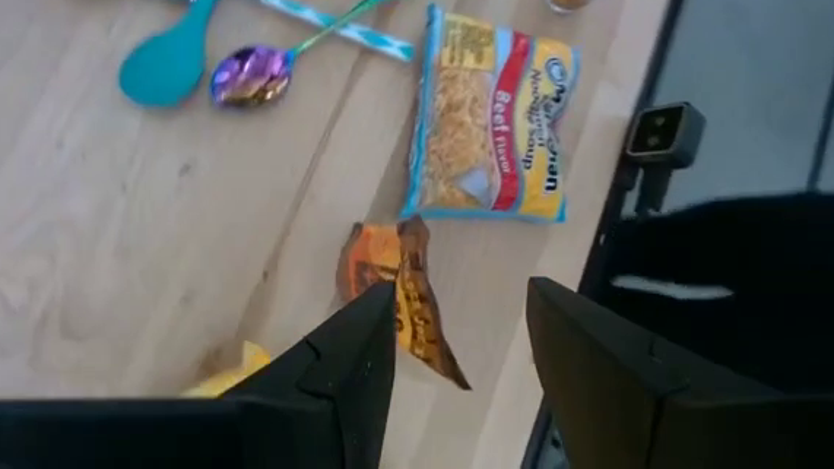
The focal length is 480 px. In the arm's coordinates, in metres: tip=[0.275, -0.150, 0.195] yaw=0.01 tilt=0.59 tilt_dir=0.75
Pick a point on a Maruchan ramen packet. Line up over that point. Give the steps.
Maruchan ramen packet: pixel (491, 117)
Spot straight below the gripper: (286, 252)
Error right in the image ≈ 0.118 m
Error up in the image ≈ 0.085 m
Image right, in the arm's axes = (cos(yaw), sin(yaw)) = (cos(0.01), sin(0.01)) = (1.000, 0.010)
Image up, in the arm's axes = (-sin(yaw), cos(yaw)) = (-0.010, 1.000)
Move = error right × image right + error up × image up = 0.118 × (1.000, 0.010) + 0.085 × (-0.010, 1.000) = (0.117, 0.086) m
Target = tip + move = (0.275, -0.150) + (0.117, 0.086) = (0.392, -0.064) m
Distance to move = √(0.117² + 0.086²) = 0.145 m
Already lined up (within 0.02 m)? 0.145 ≥ 0.02, so no
